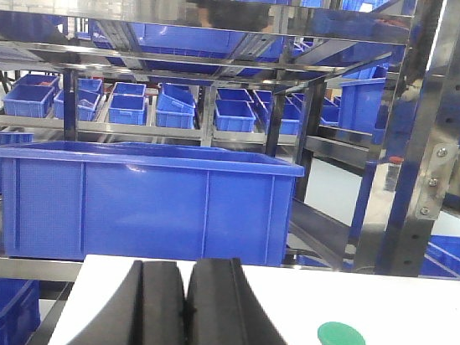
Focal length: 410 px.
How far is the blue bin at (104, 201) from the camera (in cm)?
62.1
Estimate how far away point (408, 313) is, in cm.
49.0
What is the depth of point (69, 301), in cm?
45.0
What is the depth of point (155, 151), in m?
0.98
